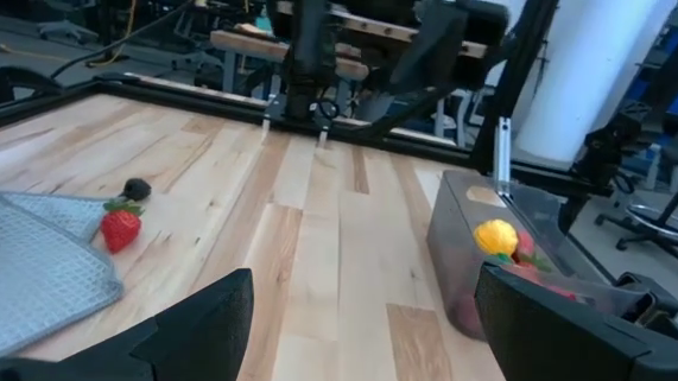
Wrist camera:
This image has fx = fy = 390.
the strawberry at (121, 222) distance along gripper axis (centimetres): 22
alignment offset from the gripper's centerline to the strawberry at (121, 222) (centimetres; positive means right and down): -19, 7
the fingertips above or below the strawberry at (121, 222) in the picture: below
